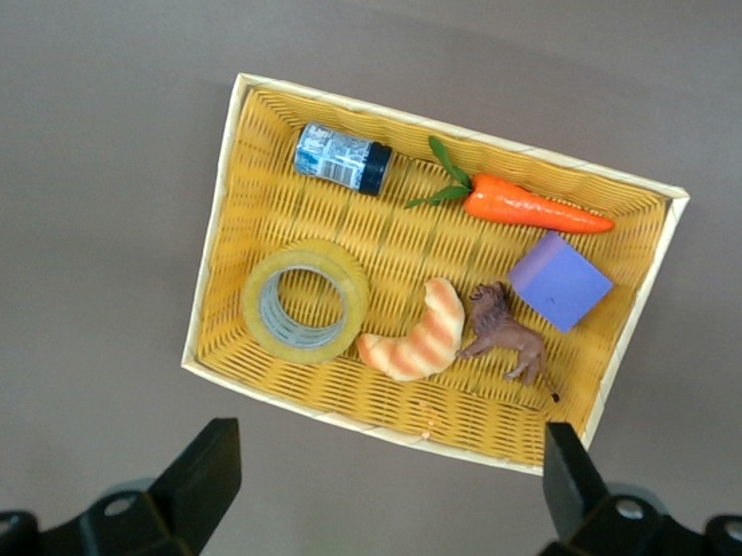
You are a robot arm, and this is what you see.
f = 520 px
Swiping the tape toward the gripper: left or right, from the camera's view?
(A) left
(B) right
Answer: (B) right
If the aim is to nudge the bread-like toy so it ends up nearer the tape, should the gripper contact the bread-like toy on its left or right side from the camera's perspective?
(A) right
(B) left
Answer: (A) right
